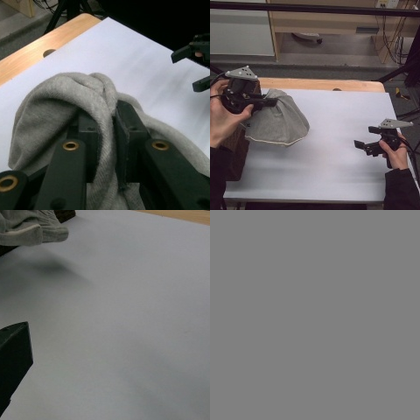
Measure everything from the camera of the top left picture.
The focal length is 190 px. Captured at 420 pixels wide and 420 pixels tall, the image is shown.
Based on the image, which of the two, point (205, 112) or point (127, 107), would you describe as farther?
point (205, 112)

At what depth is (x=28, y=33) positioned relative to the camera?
1487 mm

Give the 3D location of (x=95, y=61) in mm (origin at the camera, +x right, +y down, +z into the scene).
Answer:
(-29, -120, 526)

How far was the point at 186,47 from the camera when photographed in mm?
408

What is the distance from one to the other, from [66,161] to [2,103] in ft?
1.34

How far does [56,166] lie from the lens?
60 millimetres

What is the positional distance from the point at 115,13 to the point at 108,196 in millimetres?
1583

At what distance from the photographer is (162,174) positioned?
59mm

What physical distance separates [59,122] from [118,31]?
1.867 feet

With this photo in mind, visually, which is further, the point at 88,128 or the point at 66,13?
the point at 66,13

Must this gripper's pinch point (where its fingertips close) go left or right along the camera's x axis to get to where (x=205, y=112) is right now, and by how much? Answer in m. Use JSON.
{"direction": "right", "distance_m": 0.238}

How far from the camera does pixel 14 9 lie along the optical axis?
1649 mm

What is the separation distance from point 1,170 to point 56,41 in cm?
40.8

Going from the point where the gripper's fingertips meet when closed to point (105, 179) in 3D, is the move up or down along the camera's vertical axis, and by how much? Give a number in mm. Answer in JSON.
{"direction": "down", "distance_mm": 26}

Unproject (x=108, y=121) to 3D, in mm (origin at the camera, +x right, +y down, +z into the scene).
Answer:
(1, 8, 91)

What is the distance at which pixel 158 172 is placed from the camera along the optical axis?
6.1cm

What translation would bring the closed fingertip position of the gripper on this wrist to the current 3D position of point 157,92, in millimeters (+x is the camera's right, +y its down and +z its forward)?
(134, -39, 379)

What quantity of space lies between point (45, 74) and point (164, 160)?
455 mm

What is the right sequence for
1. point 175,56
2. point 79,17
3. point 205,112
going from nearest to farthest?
point 175,56
point 205,112
point 79,17

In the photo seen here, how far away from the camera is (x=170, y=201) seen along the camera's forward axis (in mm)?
54

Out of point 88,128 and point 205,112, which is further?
point 205,112

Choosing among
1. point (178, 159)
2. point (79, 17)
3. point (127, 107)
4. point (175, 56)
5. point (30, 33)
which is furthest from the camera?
point (30, 33)

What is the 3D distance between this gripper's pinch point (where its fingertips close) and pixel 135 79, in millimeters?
410

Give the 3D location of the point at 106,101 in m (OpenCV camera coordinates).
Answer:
(0.000, -0.002, 0.103)

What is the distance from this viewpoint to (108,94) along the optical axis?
0.344ft

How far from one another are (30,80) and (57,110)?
0.39m

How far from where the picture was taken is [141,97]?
476 millimetres
